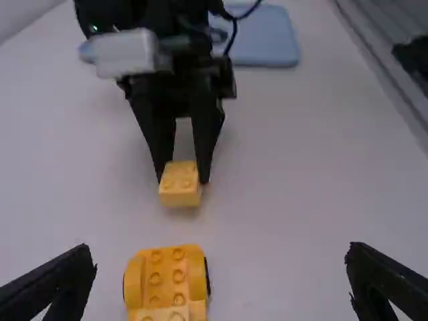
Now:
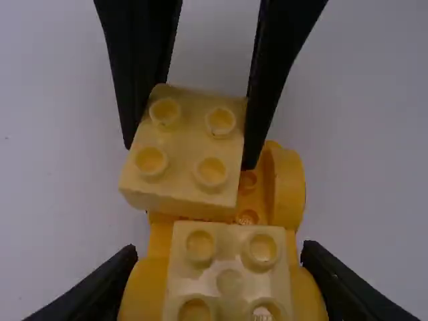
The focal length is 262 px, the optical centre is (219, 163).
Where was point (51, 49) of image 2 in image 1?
[96, 171]
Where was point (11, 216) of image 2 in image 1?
hidden
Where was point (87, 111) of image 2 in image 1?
[123, 217]
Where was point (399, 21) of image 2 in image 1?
[331, 129]
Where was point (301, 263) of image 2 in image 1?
on the gripper
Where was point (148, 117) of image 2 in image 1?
moved
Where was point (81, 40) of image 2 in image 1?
[115, 162]
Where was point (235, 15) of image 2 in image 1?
hidden
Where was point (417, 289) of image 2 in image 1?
out of view
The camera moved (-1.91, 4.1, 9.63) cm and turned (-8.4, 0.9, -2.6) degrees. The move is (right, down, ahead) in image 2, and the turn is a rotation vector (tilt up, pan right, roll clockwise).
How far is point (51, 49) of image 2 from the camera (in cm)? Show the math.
In image 1: (96, 171)
Lens distortion: small
Without the rotation = (96, 171) rotated by (8.4, -0.9, 2.6) degrees = (91, 127)
Parallax in y = 127 - 49 = 78 px
Pixels from centre = 127 - 163 = -36 px
Depth = (focal length * move down - pixels from centre * move ahead) / parallax = (262 * 4.1 - (-36) * 9.63) / 78 = (1074.2 - (-346.68)) / 78 = 1420.88 / 78 = 18.2 cm
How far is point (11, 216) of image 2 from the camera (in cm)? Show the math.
In image 1: hidden, so can't triangulate
Estimated depth: about 11.4 cm
